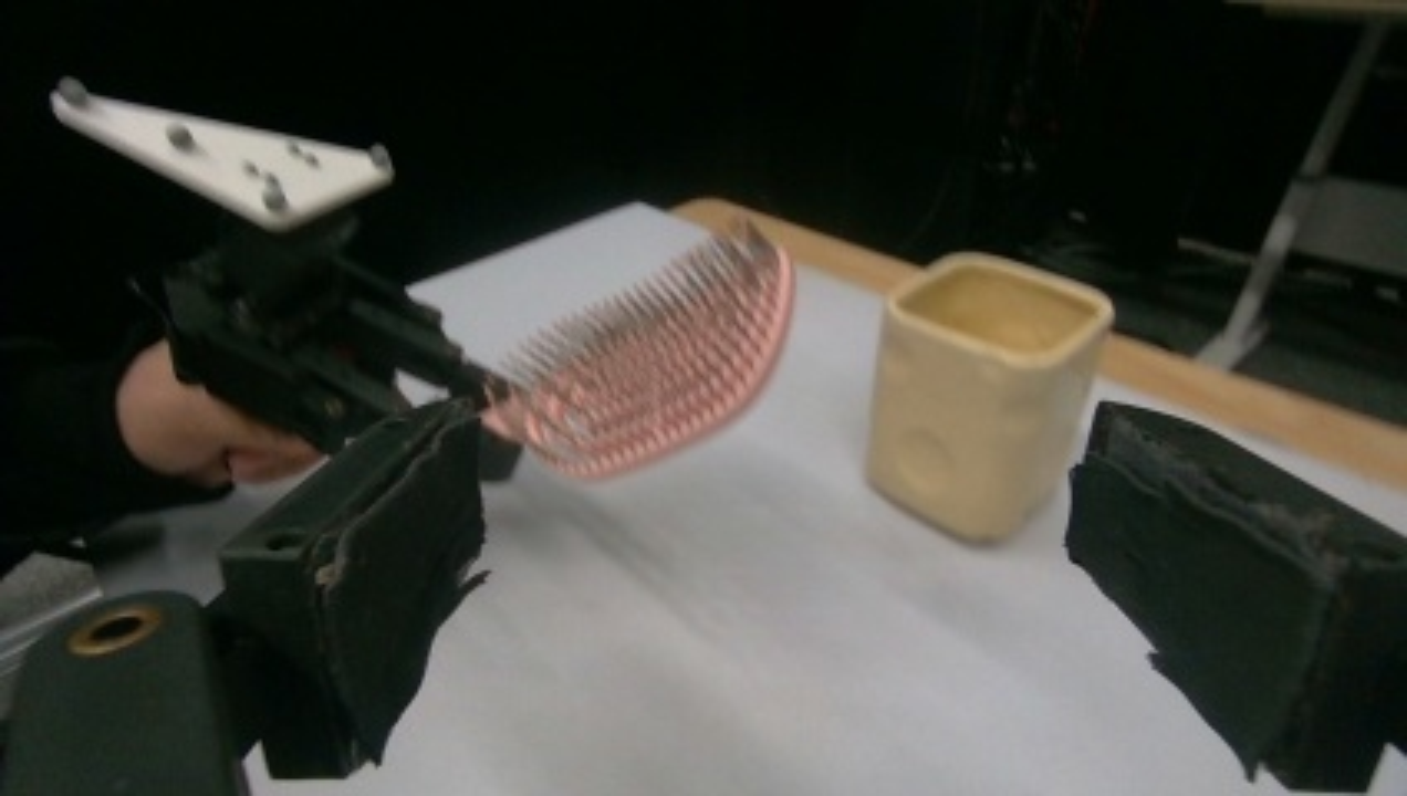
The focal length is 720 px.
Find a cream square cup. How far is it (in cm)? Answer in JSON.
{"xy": [960, 456], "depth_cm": 32.1}
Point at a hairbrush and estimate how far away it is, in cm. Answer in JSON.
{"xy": [648, 369], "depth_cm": 24.8}
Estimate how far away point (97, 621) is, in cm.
6.0
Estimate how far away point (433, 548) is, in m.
0.080
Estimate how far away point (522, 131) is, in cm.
132.3
